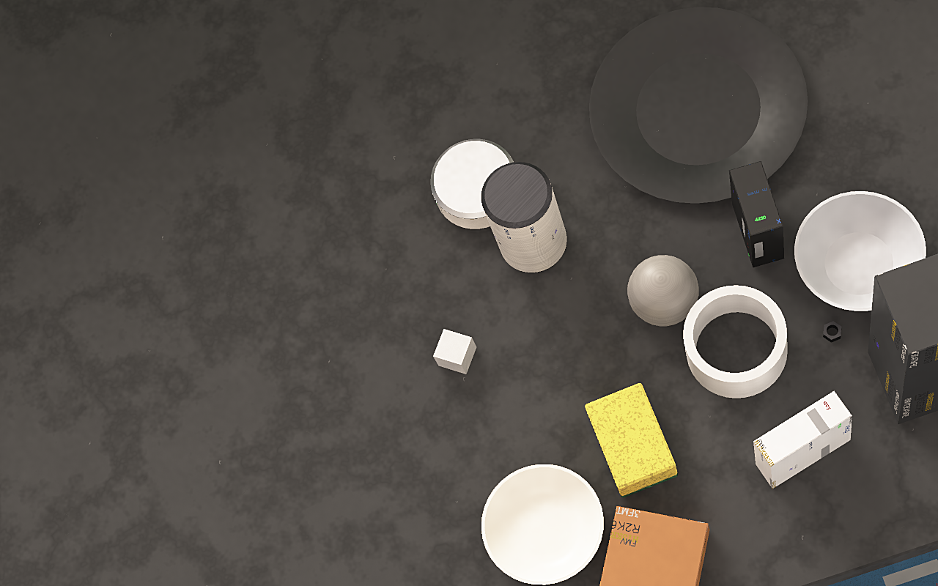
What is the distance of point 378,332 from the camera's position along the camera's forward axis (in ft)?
6.080

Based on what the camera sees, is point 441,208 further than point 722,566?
Yes

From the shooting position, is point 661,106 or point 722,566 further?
point 661,106

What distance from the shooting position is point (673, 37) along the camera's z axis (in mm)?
1900

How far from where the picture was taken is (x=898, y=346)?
1.585 meters

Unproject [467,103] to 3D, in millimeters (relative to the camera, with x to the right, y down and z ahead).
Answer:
(-2, -191, 1925)

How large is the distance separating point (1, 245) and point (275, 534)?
1.426 feet

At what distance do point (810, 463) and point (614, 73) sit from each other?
43.9 centimetres

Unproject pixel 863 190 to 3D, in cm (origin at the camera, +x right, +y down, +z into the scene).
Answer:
(37.6, -9.8, 182.2)

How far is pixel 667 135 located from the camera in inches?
73.66

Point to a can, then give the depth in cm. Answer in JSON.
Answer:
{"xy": [524, 217], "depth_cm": 173.7}

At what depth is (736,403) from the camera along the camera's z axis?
5.804 feet

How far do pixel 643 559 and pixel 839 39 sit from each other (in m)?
0.559

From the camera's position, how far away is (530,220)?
5.697 ft

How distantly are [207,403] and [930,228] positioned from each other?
0.712 metres

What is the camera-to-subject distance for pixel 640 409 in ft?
5.724

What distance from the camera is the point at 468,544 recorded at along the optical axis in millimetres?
1764
